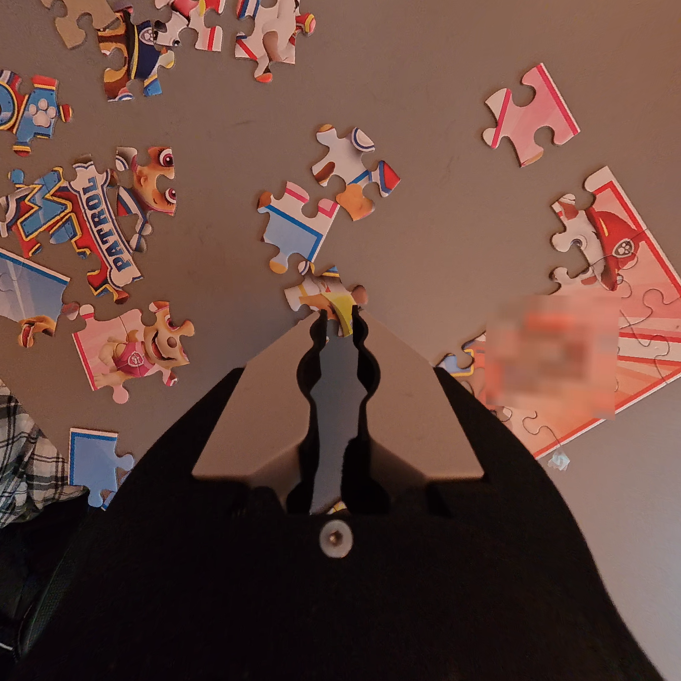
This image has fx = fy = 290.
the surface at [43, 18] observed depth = 16.4 cm
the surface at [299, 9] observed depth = 15.5 cm
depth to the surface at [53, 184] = 17.1 cm
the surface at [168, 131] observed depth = 16.5 cm
